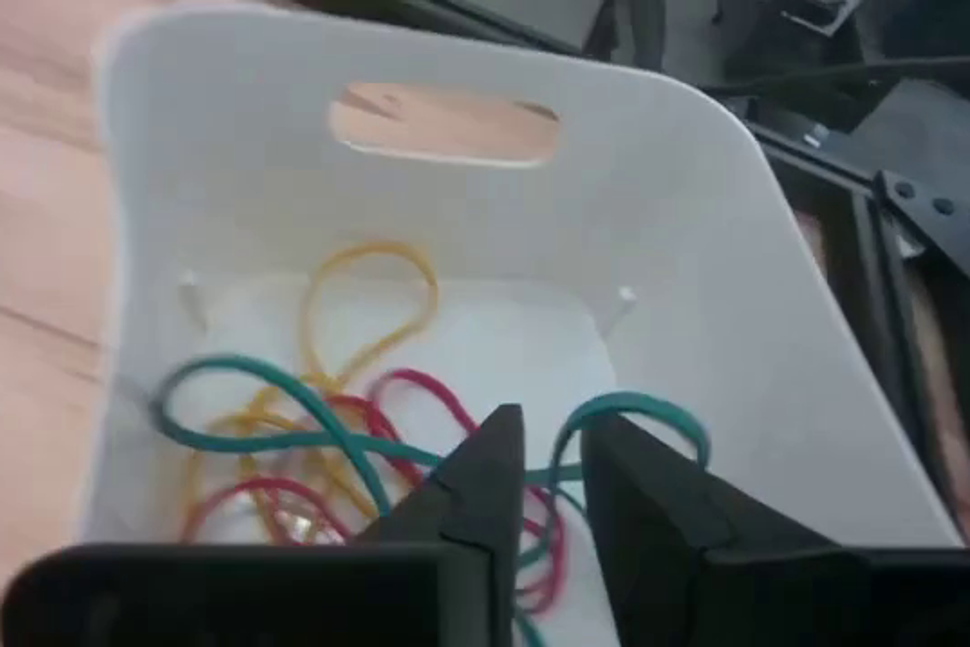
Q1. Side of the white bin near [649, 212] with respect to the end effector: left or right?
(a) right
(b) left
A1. (a) right

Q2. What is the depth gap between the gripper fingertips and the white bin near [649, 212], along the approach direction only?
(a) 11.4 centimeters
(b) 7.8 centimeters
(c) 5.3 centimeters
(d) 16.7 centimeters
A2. (b) 7.8 centimeters

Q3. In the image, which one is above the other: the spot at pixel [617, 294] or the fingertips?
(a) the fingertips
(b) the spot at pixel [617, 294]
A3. (b) the spot at pixel [617, 294]

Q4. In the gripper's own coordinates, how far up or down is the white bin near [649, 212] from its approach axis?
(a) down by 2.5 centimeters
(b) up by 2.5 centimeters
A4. (b) up by 2.5 centimeters

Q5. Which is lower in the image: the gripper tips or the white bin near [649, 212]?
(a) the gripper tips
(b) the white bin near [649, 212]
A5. (a) the gripper tips

